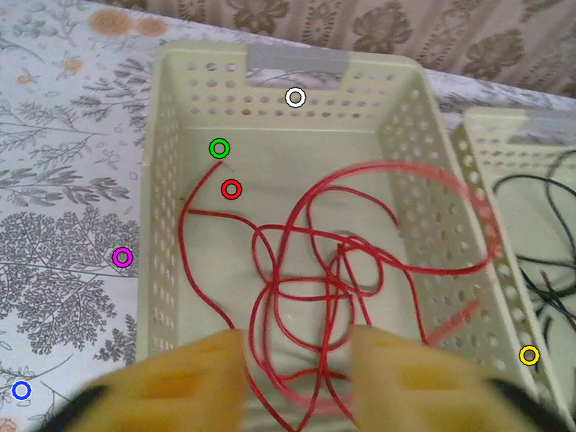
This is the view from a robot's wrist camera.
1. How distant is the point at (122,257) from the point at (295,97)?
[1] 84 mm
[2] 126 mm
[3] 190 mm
3
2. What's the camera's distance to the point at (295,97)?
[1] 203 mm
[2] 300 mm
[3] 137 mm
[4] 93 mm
2
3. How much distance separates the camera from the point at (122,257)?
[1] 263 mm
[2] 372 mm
1
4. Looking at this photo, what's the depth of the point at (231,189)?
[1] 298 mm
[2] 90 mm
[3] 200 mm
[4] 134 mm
1
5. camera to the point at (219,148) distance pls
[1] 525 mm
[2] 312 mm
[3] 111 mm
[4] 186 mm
2
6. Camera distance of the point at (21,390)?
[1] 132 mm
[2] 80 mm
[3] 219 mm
3
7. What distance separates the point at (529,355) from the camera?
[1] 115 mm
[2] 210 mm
2
